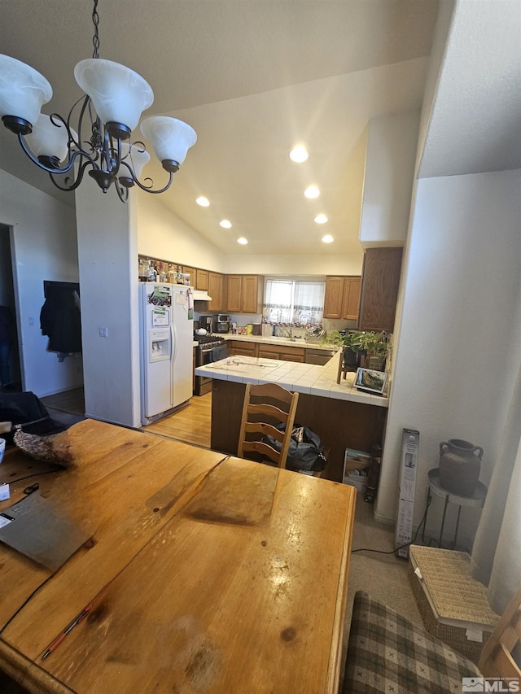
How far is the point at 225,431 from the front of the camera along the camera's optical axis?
2650 mm

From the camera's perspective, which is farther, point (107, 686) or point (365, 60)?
point (365, 60)

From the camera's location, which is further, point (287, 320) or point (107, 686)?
point (287, 320)

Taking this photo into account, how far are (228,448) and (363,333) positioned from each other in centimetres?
163

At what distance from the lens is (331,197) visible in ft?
10.9

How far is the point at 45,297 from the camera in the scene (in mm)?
4078

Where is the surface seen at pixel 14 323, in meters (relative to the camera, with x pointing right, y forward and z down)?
(-3.52, 3.99, -0.34)

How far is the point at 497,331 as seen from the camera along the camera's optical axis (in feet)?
5.38

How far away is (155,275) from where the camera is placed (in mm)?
3479

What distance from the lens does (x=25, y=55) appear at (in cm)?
202

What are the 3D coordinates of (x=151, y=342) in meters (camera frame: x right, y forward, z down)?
(-1.31, 3.36, -0.05)

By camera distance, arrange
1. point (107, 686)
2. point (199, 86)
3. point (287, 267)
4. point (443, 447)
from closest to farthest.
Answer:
point (107, 686) → point (443, 447) → point (199, 86) → point (287, 267)

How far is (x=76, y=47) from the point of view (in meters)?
1.92

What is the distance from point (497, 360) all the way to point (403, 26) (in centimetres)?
196

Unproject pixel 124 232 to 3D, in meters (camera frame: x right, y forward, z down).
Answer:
(-1.46, 3.01, -1.24)

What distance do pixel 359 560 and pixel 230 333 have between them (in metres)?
4.56

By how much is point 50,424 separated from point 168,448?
1.59 metres

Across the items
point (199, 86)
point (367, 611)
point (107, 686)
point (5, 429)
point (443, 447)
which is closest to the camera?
point (107, 686)

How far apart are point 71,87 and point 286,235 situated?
3.02 metres

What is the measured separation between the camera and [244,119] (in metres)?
2.43

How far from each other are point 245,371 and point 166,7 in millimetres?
2414

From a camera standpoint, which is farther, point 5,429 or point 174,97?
point 174,97

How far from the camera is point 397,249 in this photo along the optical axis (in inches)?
90.9
